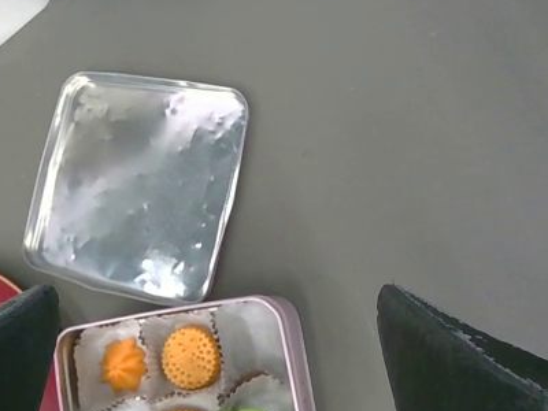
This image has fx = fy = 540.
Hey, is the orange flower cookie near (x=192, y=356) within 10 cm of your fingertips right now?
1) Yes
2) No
2

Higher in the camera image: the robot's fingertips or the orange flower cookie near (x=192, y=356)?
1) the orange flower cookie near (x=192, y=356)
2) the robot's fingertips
2

